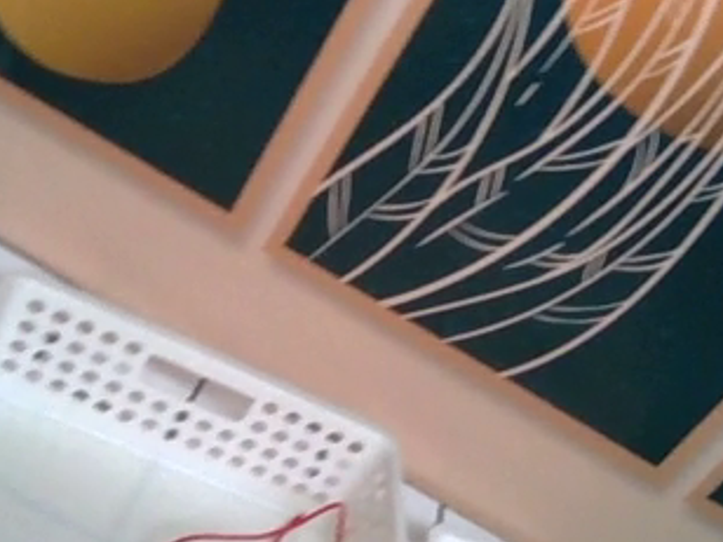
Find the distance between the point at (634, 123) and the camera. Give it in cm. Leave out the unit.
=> 56.6
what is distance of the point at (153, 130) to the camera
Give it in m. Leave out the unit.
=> 0.609
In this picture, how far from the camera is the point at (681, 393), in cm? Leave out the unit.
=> 63.3
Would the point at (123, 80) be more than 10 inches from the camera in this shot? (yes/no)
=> Yes
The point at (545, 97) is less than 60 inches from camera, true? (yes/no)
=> Yes
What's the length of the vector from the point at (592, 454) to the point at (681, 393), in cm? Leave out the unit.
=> 7.6
